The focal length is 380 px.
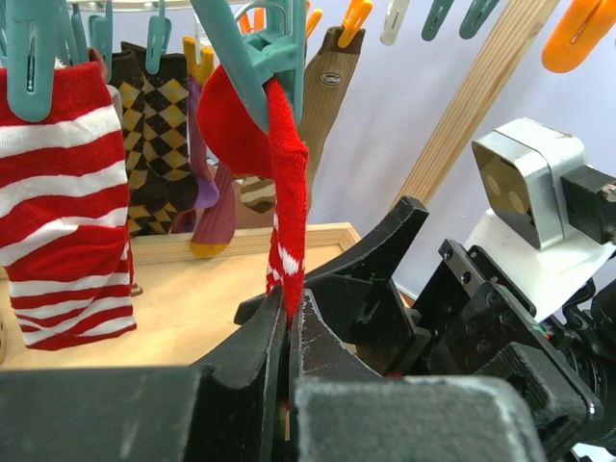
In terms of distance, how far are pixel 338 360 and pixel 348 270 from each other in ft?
0.43

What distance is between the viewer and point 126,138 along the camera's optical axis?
0.43 m

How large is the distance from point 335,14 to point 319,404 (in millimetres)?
699

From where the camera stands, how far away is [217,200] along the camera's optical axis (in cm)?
52.7

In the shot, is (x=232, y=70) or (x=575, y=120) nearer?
(x=232, y=70)

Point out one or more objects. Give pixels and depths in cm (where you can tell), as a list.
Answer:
- teal clip (261, 58): 10.8 cm
- striped sock (58, 192)

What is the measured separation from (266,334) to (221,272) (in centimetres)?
52.6

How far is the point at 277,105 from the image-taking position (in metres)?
0.11

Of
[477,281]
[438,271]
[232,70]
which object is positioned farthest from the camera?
[438,271]

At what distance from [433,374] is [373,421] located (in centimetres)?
15.2

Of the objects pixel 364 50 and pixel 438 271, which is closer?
pixel 438 271

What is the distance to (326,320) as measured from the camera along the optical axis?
22.4 centimetres

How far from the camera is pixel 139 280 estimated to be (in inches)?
21.39

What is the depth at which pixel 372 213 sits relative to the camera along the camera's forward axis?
0.75 metres

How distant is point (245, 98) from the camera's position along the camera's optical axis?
0.11 metres

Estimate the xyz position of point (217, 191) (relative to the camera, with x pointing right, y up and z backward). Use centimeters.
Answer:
(-13.4, 5.9, -51.7)

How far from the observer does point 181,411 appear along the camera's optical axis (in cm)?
3.2

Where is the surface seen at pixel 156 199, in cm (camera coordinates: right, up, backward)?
(-21.5, 4.7, -50.9)
